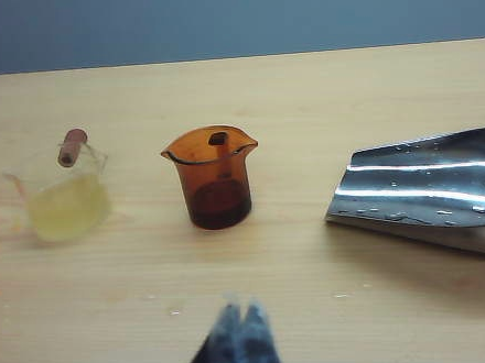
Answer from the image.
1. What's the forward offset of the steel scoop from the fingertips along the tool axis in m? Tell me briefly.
0.222 m.
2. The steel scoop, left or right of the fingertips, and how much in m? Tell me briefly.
Roughly 0.126 m to the right for the steel scoop.
